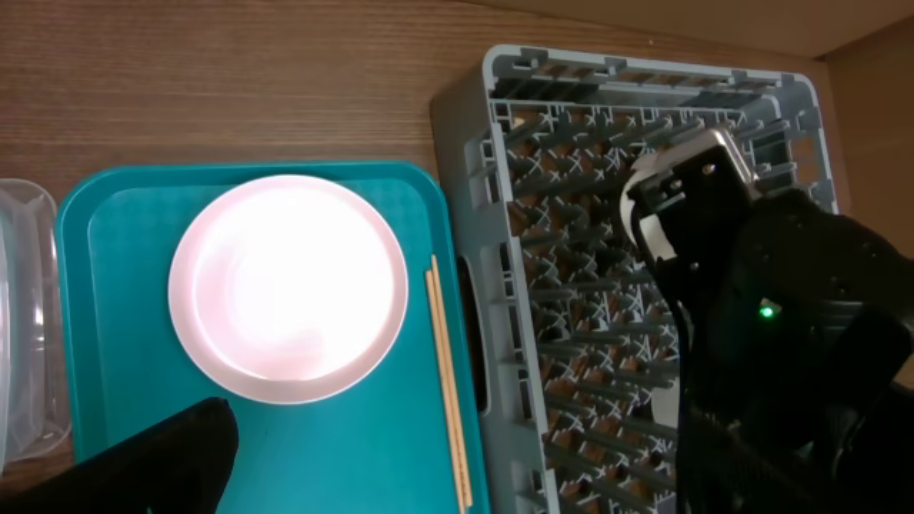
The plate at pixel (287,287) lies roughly 0.329 metres from the fingertips.
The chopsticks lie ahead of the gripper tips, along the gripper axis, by 0.270 metres.
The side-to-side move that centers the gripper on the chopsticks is 0.011 metres to the left.
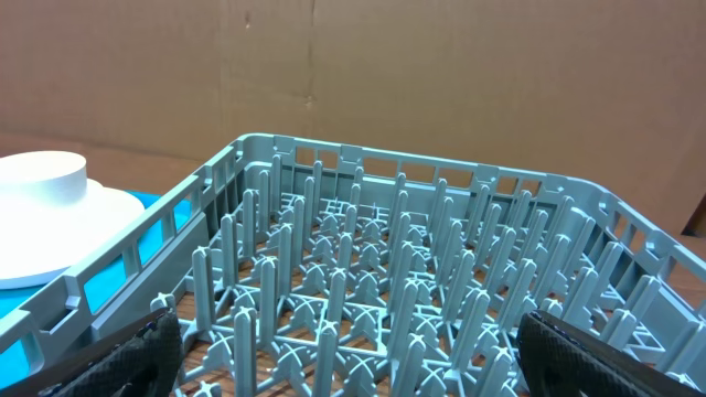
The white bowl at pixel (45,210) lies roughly 0.376 metres from the fingertips.
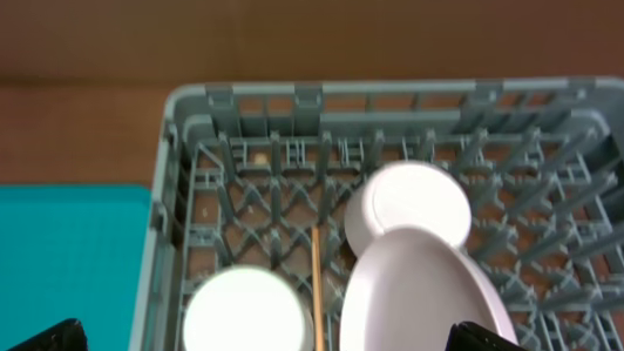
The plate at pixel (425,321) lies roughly 0.231 metres from the fingertips.
